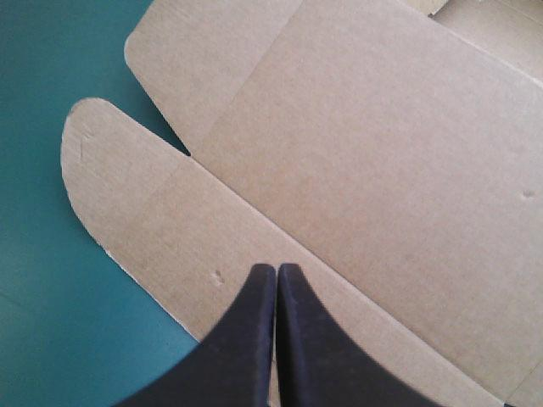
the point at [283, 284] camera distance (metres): 0.10
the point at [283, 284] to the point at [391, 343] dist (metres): 0.20
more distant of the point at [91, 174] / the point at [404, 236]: point at [91, 174]
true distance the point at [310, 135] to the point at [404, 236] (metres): 0.10
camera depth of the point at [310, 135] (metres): 0.30
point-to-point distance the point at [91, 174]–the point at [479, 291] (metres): 0.29
